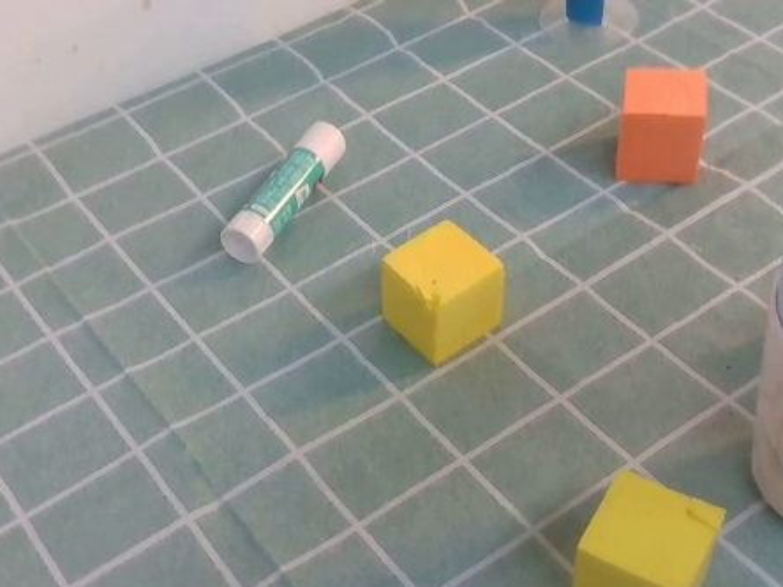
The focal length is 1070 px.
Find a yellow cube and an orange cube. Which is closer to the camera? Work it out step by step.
Yellow cube: at (644, 554), depth ≈ 32.9 cm
Orange cube: at (663, 97), depth ≈ 47.6 cm
Compare the depths: 32.9 < 47.6
Answer: yellow cube
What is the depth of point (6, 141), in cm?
55.3
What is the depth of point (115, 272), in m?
0.487
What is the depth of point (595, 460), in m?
0.396
